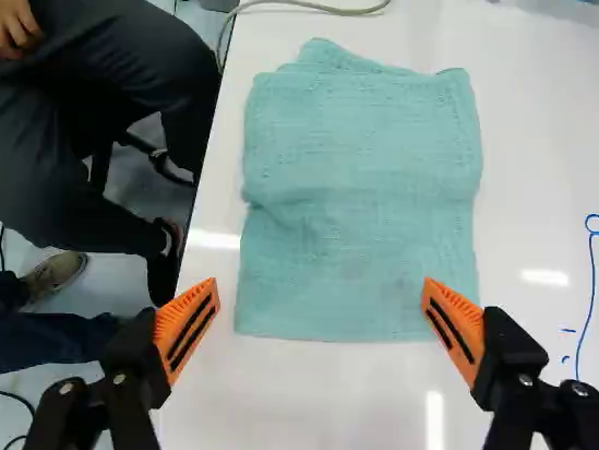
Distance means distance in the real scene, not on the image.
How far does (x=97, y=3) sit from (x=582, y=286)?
752 millimetres

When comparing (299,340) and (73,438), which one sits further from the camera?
(299,340)

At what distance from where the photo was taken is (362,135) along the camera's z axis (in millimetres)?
205

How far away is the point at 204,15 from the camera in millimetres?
1267

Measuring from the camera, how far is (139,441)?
0.283 feet

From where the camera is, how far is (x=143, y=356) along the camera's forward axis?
0.114 meters

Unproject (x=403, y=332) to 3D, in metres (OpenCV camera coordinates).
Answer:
(0.071, 0.074, 0.175)

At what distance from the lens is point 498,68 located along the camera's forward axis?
25.3 cm

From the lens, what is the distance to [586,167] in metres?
0.222

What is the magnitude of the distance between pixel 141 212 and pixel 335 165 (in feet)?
3.381

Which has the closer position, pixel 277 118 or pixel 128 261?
pixel 277 118

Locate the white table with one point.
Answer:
[567, 163]

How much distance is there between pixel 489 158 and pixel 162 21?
21.55 inches

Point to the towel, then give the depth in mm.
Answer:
(360,173), 192 mm

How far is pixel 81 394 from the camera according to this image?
0.352ft

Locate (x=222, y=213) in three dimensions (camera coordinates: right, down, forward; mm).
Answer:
(-60, -9, 209)

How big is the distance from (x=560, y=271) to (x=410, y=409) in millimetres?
163

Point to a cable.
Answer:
(306, 3)

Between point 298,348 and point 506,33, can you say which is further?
point 506,33

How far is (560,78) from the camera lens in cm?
25.2
